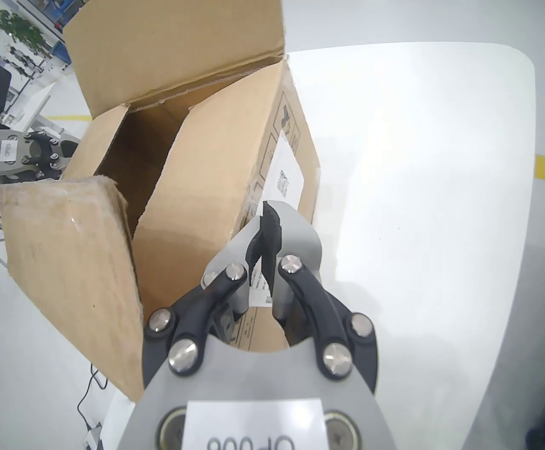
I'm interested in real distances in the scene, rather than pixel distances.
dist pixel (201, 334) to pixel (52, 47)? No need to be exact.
approx 668 cm
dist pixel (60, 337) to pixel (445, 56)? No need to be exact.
approx 222 cm
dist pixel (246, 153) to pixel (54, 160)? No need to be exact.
approx 32 cm
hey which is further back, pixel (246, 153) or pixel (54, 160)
The more distant is pixel (54, 160).
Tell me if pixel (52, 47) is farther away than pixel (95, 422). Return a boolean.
True
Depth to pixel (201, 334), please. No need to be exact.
Looks like 6 cm.
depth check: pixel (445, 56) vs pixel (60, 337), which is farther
Probably pixel (60, 337).
